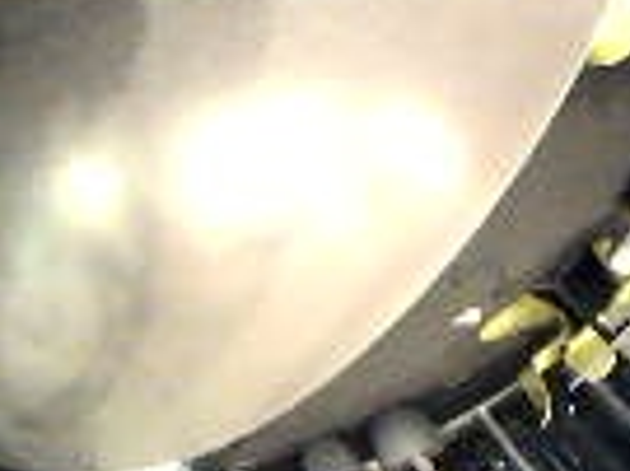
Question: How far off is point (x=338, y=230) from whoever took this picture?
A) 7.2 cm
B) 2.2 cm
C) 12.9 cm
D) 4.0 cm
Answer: C

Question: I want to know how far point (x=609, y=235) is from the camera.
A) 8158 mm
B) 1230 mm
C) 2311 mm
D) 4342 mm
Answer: C

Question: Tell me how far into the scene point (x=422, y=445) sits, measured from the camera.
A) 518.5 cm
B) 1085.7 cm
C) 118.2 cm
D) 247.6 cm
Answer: D

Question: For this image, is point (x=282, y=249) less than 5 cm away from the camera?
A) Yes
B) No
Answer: B

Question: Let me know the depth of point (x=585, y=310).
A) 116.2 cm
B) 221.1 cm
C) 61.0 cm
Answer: B

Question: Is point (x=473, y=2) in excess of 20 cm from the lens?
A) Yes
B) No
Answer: B

